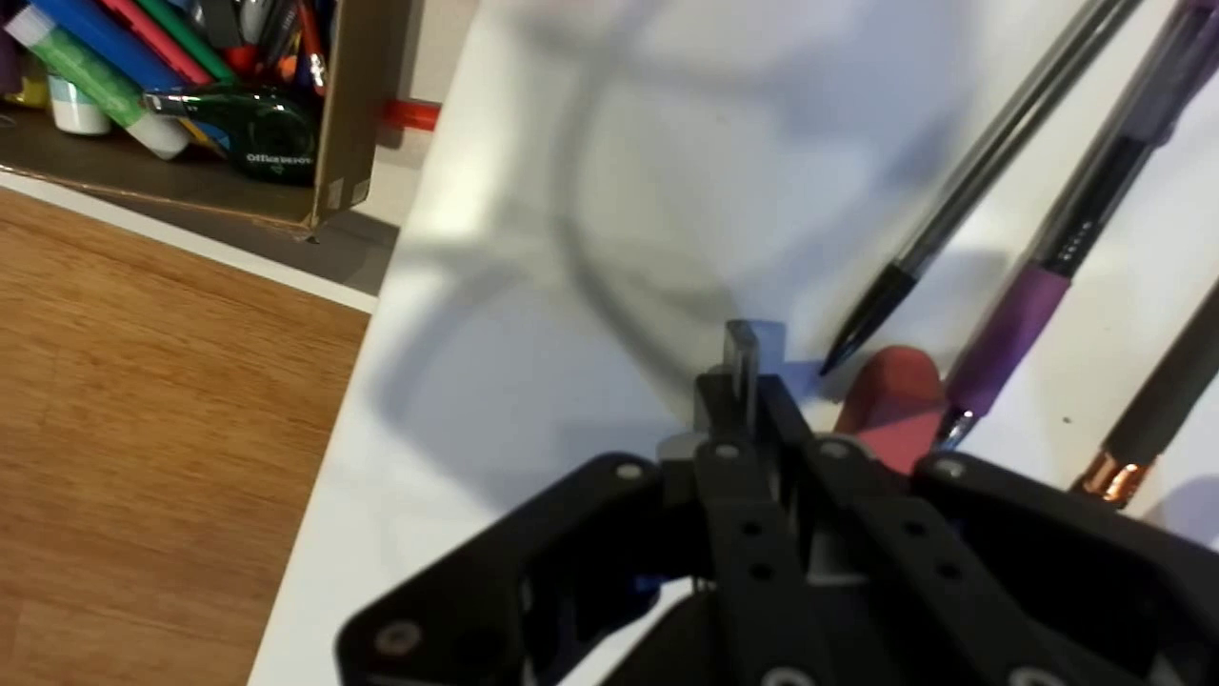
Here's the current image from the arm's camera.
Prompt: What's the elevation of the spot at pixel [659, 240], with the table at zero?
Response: About 0 millimetres

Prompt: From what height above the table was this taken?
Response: About 163 millimetres

